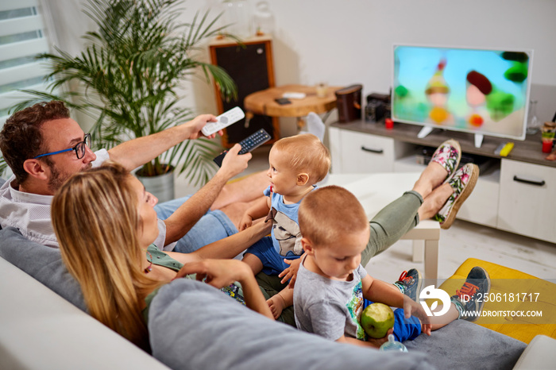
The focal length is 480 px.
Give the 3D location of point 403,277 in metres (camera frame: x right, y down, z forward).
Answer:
(0.41, 0.30, 1.59)

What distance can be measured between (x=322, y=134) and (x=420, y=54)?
0.92 m

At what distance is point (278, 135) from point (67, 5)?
176 centimetres

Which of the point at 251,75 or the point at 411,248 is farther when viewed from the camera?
the point at 251,75

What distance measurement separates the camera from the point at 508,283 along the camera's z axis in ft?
5.37

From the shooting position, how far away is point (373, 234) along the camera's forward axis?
5.45 ft

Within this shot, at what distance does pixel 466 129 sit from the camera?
8.86 feet

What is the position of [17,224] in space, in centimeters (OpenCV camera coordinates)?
(-76, 11, 141)

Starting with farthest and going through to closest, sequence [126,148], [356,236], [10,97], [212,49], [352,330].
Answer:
[212,49]
[10,97]
[126,148]
[352,330]
[356,236]

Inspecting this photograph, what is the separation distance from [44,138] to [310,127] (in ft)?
3.71

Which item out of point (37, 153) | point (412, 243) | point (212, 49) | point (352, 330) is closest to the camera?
point (352, 330)

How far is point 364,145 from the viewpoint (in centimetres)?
307

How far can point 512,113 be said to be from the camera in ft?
8.17

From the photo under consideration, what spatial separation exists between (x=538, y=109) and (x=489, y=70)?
47cm

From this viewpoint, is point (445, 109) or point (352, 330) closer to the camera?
point (352, 330)

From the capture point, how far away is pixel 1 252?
1.33 meters

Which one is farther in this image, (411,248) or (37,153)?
(411,248)

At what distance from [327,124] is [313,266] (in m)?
2.79

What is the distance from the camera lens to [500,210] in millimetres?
2543

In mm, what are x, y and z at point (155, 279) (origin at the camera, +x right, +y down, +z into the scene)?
(-282, 217, 1115)

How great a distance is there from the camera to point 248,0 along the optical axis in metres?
3.71

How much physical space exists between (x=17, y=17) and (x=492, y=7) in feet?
9.23

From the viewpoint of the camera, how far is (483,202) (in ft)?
8.51
